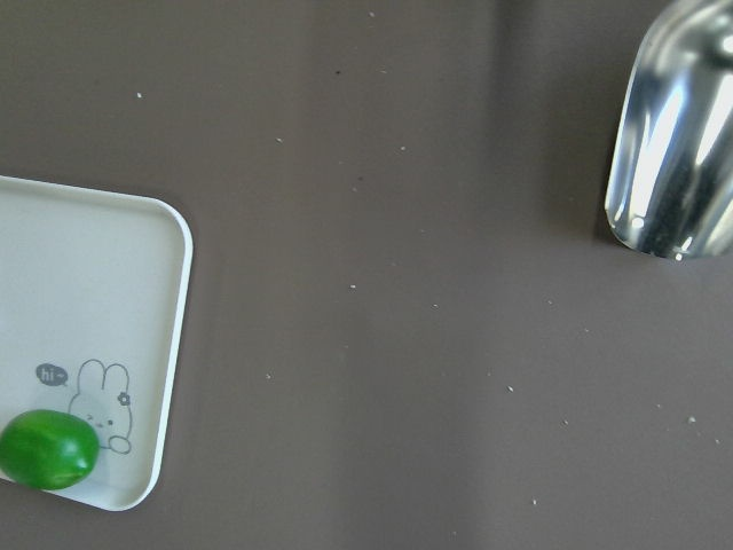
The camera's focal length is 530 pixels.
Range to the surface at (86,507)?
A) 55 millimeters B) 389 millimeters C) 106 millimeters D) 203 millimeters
B

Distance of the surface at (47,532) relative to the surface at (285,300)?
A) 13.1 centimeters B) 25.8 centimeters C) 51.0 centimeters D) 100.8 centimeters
B

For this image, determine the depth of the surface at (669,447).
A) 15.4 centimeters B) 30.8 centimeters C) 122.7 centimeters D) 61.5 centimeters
B

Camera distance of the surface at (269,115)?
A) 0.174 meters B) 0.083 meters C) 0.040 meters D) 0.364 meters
D

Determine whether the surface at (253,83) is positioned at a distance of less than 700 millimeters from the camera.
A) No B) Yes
B

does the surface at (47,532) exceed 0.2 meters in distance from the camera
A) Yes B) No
A

